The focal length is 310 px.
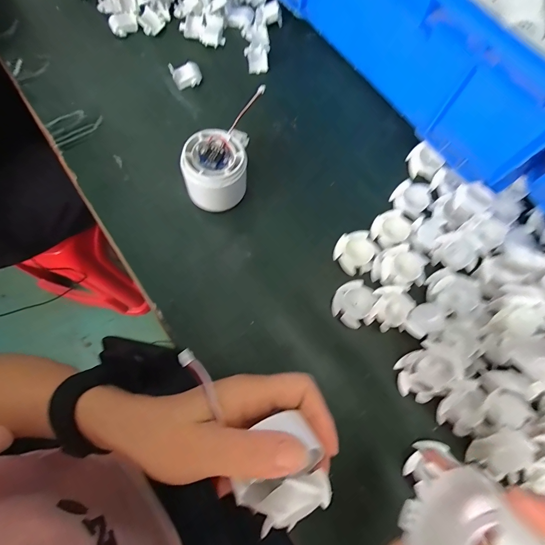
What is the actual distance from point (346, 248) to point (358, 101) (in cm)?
19.5

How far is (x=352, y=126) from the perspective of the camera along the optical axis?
1.192 ft

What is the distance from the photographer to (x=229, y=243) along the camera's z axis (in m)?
0.311

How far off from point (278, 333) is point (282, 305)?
29mm

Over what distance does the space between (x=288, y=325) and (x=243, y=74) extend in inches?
11.68

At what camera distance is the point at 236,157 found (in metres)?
0.282

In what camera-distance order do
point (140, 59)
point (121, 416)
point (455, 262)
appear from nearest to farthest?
1. point (121, 416)
2. point (455, 262)
3. point (140, 59)

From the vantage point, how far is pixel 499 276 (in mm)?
289

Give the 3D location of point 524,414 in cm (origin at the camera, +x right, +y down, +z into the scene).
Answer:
(20.1, 11.3, 25.6)

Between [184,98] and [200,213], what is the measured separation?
157mm

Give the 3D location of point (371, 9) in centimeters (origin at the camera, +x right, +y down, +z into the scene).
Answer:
(10.2, -27.1, 33.0)

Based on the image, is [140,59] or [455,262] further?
[140,59]

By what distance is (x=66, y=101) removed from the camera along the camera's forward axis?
435 millimetres

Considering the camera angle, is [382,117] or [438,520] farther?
[382,117]

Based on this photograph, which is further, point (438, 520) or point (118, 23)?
point (118, 23)

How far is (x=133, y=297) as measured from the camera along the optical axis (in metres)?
0.912

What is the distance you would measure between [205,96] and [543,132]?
33.2cm

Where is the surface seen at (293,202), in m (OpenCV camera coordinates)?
(0.021, -0.071, 0.323)

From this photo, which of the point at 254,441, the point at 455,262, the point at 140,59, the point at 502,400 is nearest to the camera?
the point at 254,441

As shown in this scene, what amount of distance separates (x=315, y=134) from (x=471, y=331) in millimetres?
254

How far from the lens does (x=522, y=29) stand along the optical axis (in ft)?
1.103

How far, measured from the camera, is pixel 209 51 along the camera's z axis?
0.390 metres

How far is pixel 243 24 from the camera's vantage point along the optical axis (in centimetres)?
39.2
